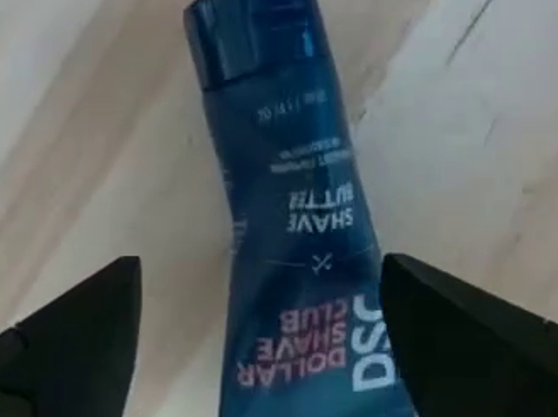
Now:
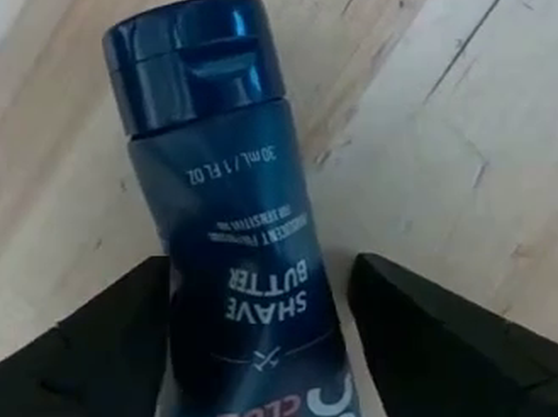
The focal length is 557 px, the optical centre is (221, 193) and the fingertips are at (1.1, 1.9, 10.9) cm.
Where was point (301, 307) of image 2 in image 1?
[349, 221]
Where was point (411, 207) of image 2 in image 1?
[434, 152]
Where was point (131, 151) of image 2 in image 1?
[205, 102]
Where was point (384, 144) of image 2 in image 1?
[410, 102]
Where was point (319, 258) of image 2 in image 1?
[361, 189]
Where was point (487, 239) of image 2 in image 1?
[498, 178]
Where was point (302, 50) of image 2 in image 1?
[341, 24]
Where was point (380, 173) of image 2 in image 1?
[407, 126]
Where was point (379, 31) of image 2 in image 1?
[404, 9]
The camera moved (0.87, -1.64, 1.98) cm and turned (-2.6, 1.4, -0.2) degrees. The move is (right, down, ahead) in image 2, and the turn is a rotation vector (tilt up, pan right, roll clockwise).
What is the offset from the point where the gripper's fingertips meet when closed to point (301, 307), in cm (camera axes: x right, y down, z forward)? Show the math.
Same point in image 1: (349, 221)
Lens distortion: small
Without the rotation = (349, 221) rotated by (2.6, -1.4, 0.2) degrees = (335, 196)
Disparity in y = 196 - 307 = -111 px
Pixels from centre = 196 - 193 = 3 px
Depth = (focal length · move down - pixels from centre · move ahead) / disparity = (557 · (-1.64) - 3 · 1.98) / (-111) = (-913.48 - 5.94) / (-111) = -919.42 / (-111) = 8.3 cm
Right of the camera = (x - centre x) · depth / focal length = (301 - 221) · 8.3 / 557 = 1.2 cm
Down from the camera = (y - centre y) · depth / focal length = (307 - 193) · 8.3 / 557 = 1.7 cm
From the fingertips = (right, down, depth) - fingertips = (1.2, 1.7, 8.3) - (1.1, 1.9, 10.9) = (0.1, -0.2, -2.6) cm
Between the fingers? maybe
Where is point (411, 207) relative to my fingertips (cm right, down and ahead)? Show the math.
Same point in image 1: (434, 152)
Lens distortion: small
Without the rotation = (434, 152) rotated by (2.6, -1.4, 0.2) degrees = (420, 128)
Disparity in y = 128 - 207 = -79 px
Pixels from centre = 128 - 193 = -65 px
Depth = (focal length · move down - pixels from centre · move ahead) / disparity = (557 · (-1.64) - (-65) · 1.98) / (-79) = (-913.48 - (-128.7)) / (-79) = -784.78 / (-79) = 9.9 cm
Right of the camera = (x - centre x) · depth / focal length = (411 - 221) · 9.9 / 557 = 3.4 cm
Down from the camera = (y - centre y) · depth / focal length = (207 - 193) · 9.9 / 557 = 0.2 cm
From the fingertips = (right, down, depth) - fingertips = (3.4, 0.2, 9.9) - (1.1, 1.9, 10.9) = (2.3, -1.7, -1.0) cm
Between the fingers? no
